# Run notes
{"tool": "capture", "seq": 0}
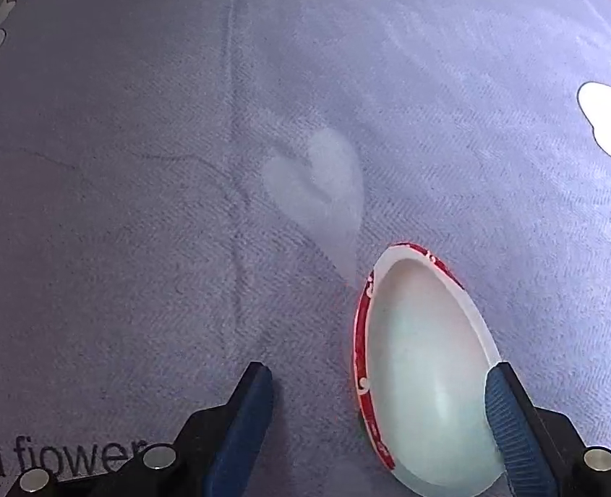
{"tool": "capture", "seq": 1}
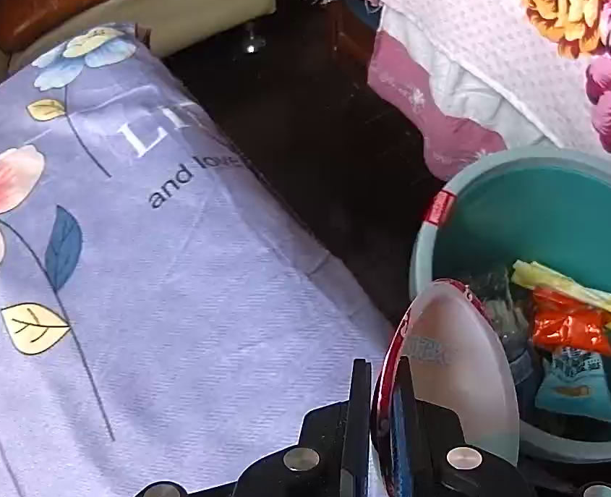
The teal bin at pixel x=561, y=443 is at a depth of 19.6 cm.
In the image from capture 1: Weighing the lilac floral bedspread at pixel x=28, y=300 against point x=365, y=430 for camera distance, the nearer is point x=365, y=430.
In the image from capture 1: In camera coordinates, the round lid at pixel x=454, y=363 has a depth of 12.1 cm.
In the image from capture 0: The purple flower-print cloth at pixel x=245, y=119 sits 16.4 cm from the camera.
